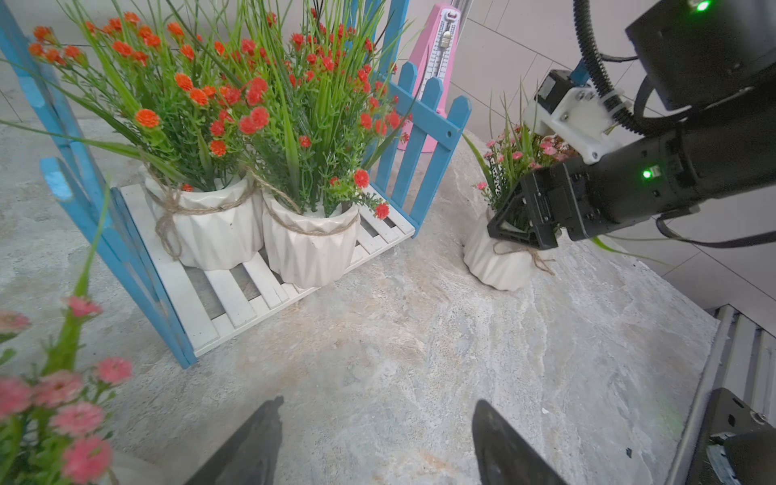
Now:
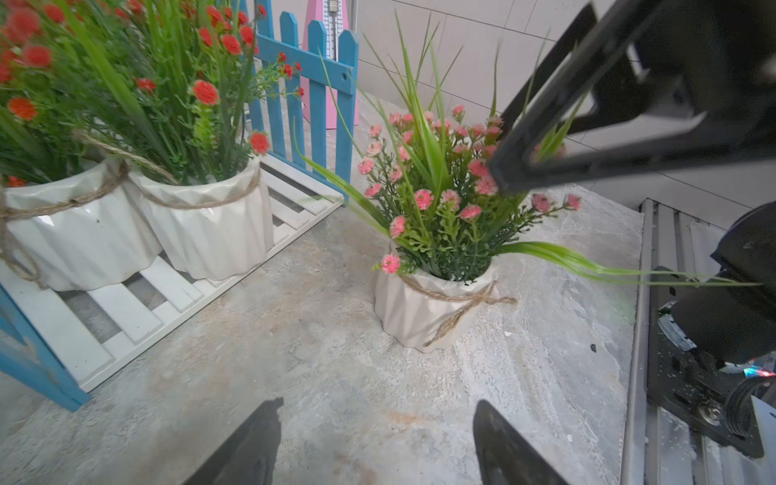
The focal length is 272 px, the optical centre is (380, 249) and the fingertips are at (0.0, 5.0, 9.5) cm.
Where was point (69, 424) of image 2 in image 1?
[180, 378]
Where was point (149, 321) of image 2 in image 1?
[247, 310]
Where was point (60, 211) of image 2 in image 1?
[210, 213]
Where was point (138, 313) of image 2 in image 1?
[239, 301]
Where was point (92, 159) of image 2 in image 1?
[239, 174]
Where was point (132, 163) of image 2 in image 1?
[270, 190]
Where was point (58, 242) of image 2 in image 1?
[200, 234]
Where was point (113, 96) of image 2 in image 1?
[284, 153]
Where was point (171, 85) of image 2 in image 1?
[323, 144]
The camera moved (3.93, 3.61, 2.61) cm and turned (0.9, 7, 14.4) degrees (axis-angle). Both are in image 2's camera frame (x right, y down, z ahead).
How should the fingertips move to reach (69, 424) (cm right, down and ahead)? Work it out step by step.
Same point in image 1: (180, 378)
Lens distortion: small
Corrected for the turn = (180, 378) rotated by (-0.9, -7, -14.4) degrees = (167, 452)
Shift in x = 167 - 69 = 98 px
Pixels from centre = 167 - 380 = -213 px
Depth = (focal length · move right - pixels from centre · move ahead) / shift = (272 · 3.93 - (-213) · 2.61) / 98 = (1068.96 - (-555.93)) / 98 = 1624.89 / 98 = 16.6 cm
Right of the camera ≈ -19.2 cm
Down from the camera ≈ 10.1 cm
Offset = (right, down, depth) - fingertips = (-19.2, 10.1, 16.6) - (0.0, 5.0, 9.5) = (-19.2, 5.1, 7.1) cm
Between the fingers? no
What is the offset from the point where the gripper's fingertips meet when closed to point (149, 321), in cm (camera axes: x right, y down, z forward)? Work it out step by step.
Same point in image 1: (247, 310)
Lens distortion: small
Corrected for the turn = (247, 310) rotated by (-0.9, -7, -14.4) degrees = (225, 357)
Shift in x = 225 - 149 = 76 px
Pixels from centre = 225 - 380 = -155 px
Depth = (focal length · move right - pixels from centre · move ahead) / shift = (272 · 3.93 - (-155) · 2.61) / 76 = (1068.96 - (-404.55)) / 76 = 1473.51 / 76 = 19.4 cm
Right of the camera ≈ -16.5 cm
Down from the camera ≈ 4.8 cm
Offset = (right, down, depth) - fingertips = (-16.5, 4.8, 19.4) - (0.0, 5.0, 9.5) = (-16.5, -0.2, 9.9) cm
Between the fingers? no
